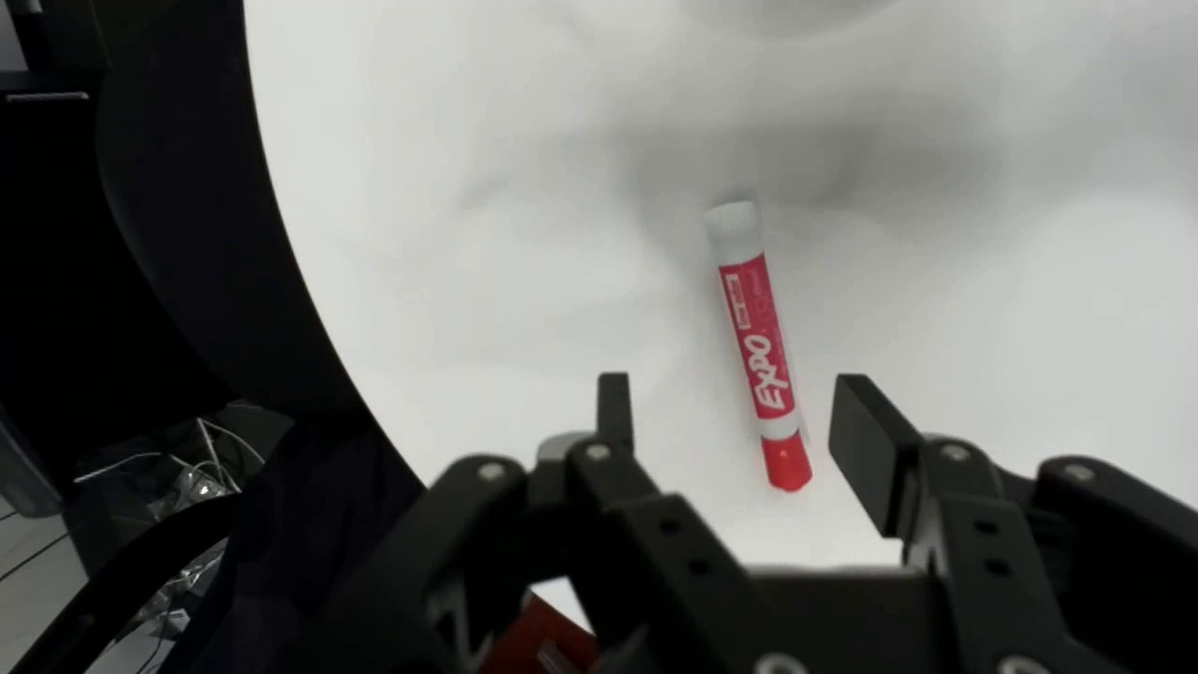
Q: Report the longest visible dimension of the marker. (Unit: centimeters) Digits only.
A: 13.5
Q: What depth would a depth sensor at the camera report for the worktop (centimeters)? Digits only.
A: 34.2
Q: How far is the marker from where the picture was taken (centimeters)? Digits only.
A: 28.9
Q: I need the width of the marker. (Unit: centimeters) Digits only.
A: 1.8
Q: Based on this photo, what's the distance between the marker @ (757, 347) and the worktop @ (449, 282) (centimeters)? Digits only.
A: 15.4
